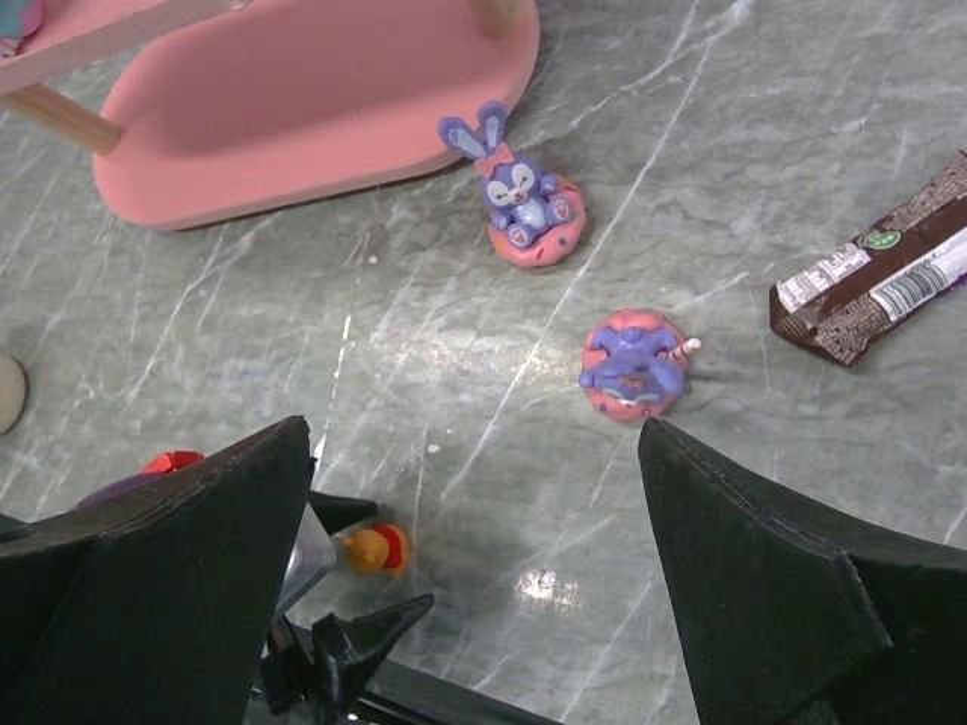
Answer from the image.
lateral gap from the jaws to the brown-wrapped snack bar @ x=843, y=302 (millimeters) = right by 178
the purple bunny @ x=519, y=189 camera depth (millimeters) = 347
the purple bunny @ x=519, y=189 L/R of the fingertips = right
